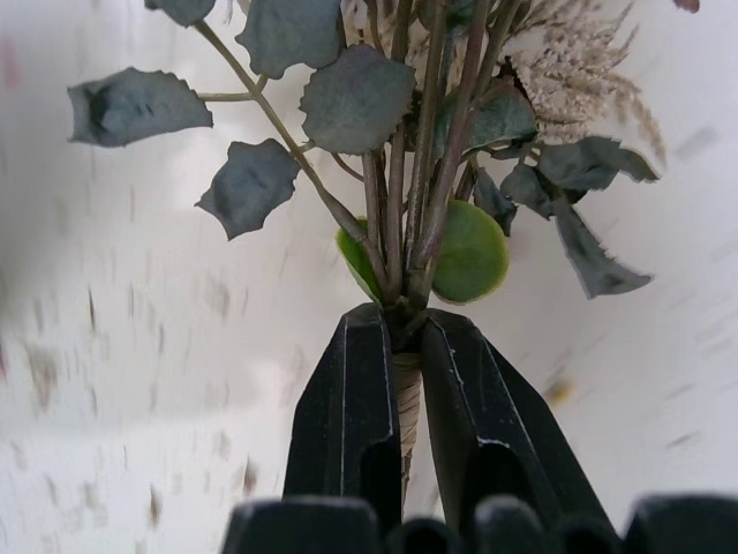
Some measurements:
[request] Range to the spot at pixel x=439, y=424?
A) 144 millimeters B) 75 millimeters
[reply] B
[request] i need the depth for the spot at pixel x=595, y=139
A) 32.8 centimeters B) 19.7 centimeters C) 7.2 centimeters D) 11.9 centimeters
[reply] D
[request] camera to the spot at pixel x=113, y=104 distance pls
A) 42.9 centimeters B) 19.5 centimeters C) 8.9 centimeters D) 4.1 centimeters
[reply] C
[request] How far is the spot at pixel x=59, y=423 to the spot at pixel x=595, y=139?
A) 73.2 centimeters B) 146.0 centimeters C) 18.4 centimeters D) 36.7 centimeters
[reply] C
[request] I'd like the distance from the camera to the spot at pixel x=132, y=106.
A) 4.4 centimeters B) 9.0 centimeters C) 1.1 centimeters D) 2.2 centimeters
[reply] B
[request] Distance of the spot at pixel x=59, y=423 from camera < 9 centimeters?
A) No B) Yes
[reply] A
